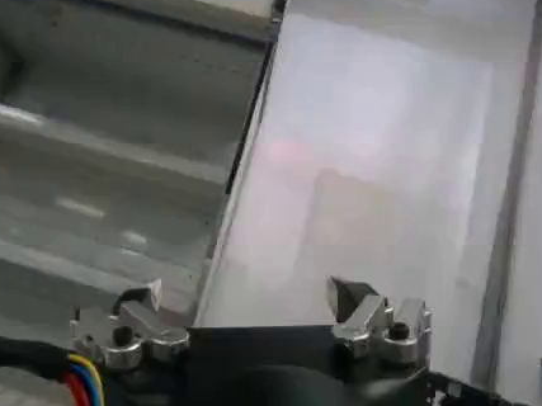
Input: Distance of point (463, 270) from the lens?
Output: Roughly 176.4 cm.
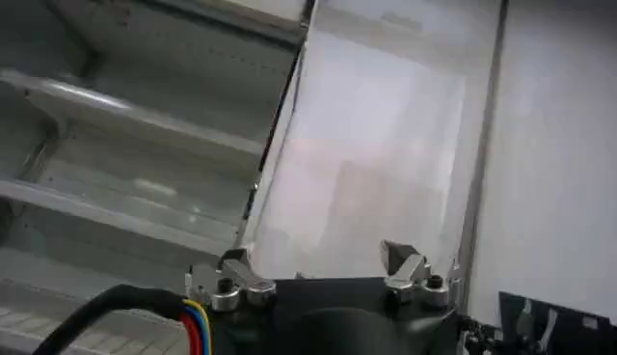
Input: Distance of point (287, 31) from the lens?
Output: Roughly 102.8 cm.
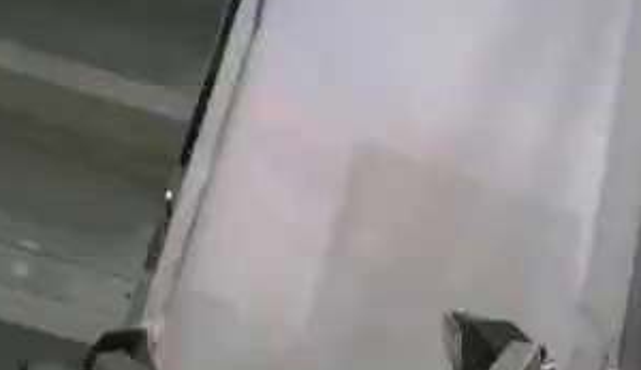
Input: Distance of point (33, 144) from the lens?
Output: Roughly 137.6 cm.
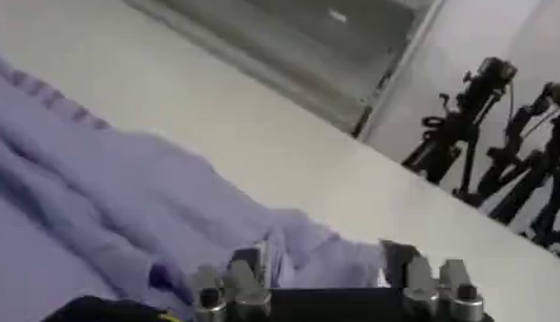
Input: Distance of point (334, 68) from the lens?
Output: Roughly 140.3 cm.
